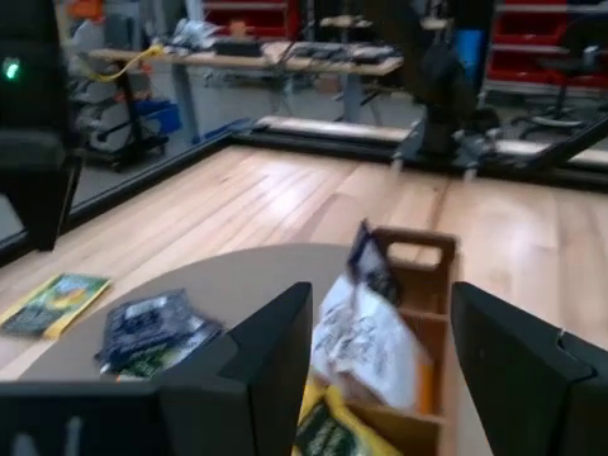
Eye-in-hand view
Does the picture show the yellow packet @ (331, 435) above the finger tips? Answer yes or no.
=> No.
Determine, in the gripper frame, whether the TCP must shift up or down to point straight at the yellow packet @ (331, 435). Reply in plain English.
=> In the tool frame, the vertical direction toward the yellow packet @ (331, 435) is down.
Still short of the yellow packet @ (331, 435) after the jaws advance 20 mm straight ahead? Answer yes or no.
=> Yes
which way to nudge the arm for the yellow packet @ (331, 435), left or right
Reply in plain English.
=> In this image, the yellow packet @ (331, 435) sits on the gripper's left.
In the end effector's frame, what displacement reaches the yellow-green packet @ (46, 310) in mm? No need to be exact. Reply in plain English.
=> The move that takes the tool tip to the yellow-green packet @ (46, 310), in its own frame, is 266 mm to the left, 126 mm down and 204 mm forward.
